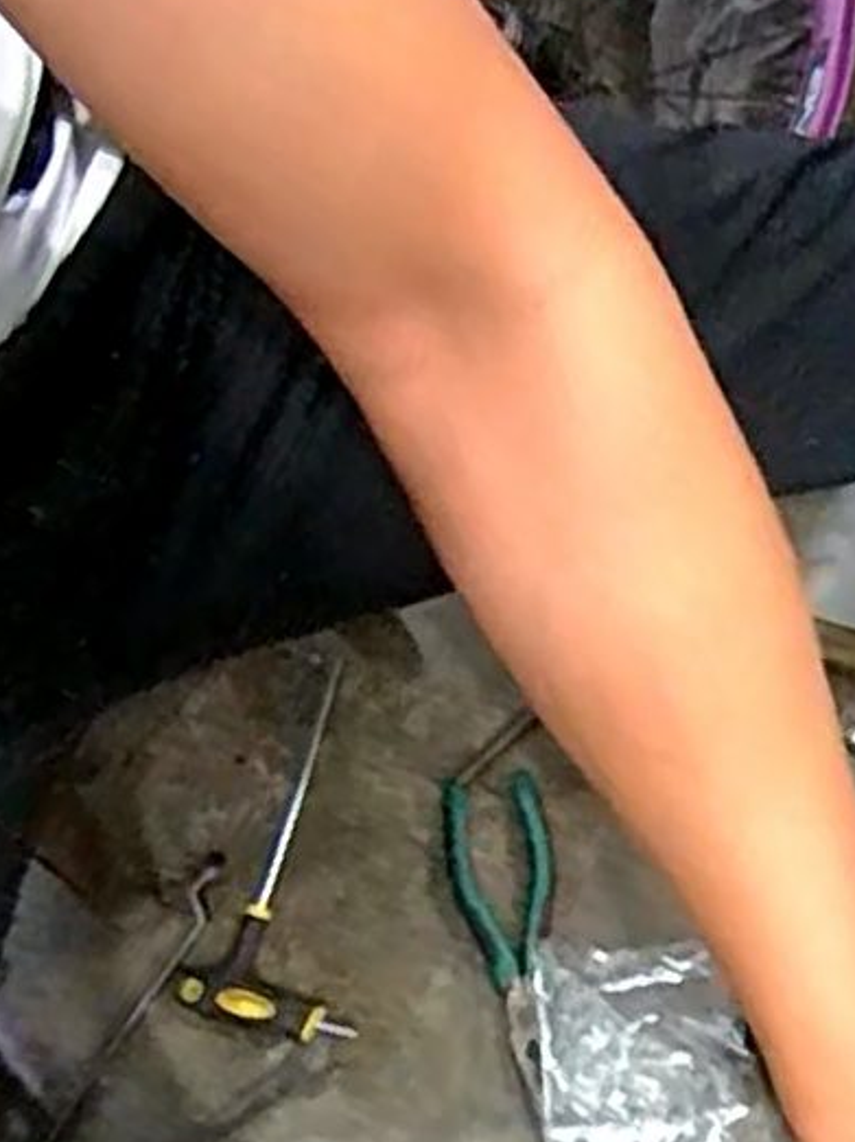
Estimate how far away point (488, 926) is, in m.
0.74
